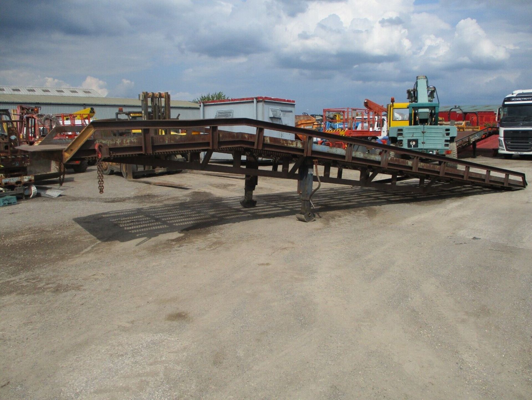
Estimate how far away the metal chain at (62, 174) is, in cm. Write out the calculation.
Endpoints: (61, 162), (61, 186)
Real span ≈ 36.0 cm
Span in pixels = 186 - 162 = 24 px
Focal length ≈ 410 px
Depth = focal length * real span / span in pixels = 410 * 36.0 / 24 = 615.0 cm
